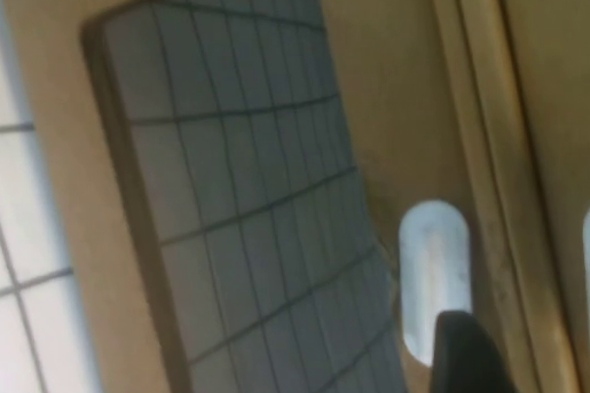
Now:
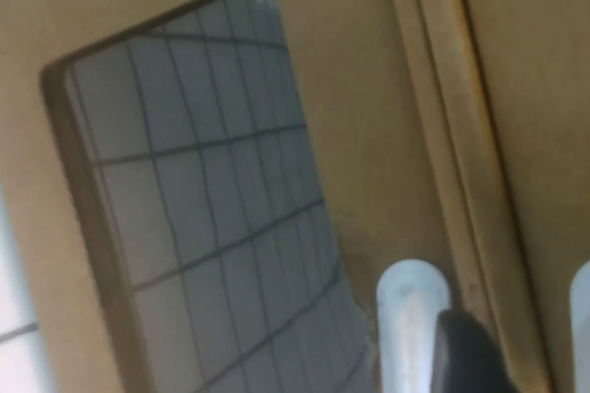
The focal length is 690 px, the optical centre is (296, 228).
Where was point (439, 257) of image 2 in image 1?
[460, 196]
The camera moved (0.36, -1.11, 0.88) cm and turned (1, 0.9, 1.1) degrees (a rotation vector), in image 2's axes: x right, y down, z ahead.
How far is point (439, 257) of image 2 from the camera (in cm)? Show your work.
In image 1: (460, 196)
Lens distortion: small
Without the rotation = (460, 196) rotated by (-1, -0.9, -1.1) degrees = (448, 205)
Disparity in y = 205 - 257 = -52 px
Pixels from centre = 205 - 228 = -23 px
Depth = (focal length * move down - pixels from centre * move ahead) / disparity = (690 * (-1.11) - (-23) * 0.88) / (-52) = (-765.9 - (-20.24)) / (-52) = -745.66 / (-52) = 14.3 cm
